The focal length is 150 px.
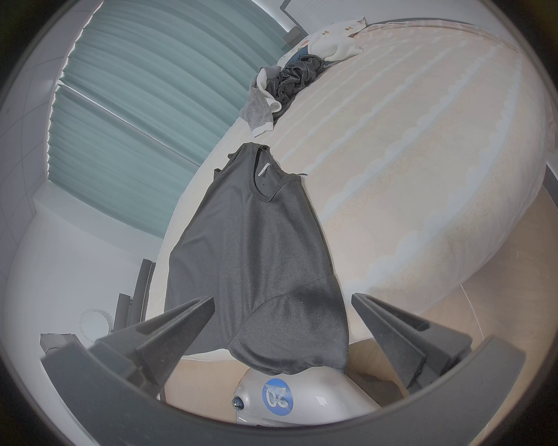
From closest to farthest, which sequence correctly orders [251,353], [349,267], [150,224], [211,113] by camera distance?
[349,267]
[251,353]
[211,113]
[150,224]

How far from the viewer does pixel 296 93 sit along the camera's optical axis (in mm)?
391

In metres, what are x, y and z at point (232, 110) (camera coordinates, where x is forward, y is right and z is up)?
(1.297, -0.482, 1.159)

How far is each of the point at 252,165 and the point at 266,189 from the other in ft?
0.346

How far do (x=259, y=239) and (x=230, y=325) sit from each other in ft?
0.423

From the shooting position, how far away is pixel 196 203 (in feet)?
2.081

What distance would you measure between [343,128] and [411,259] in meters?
0.191

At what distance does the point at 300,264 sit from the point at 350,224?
0.201ft

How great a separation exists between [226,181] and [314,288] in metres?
0.384

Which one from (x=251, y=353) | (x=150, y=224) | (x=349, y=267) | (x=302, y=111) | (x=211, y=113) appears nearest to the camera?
(x=349, y=267)

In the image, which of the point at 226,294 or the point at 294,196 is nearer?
the point at 294,196

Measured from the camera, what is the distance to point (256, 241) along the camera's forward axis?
21.0cm

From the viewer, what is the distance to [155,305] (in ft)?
1.906

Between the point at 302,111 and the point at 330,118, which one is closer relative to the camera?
the point at 330,118

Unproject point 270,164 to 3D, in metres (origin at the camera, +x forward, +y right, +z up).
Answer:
(0.273, -0.016, 0.111)

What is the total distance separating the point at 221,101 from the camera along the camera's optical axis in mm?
1204

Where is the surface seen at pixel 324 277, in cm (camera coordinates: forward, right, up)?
(12.6, 4.0, -4.8)

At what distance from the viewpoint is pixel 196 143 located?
1.441m

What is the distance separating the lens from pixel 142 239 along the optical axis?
6.445 ft

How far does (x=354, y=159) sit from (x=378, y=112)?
89mm

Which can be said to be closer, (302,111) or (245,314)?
(245,314)

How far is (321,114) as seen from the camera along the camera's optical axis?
0.794 feet

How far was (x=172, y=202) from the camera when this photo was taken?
6.211 feet
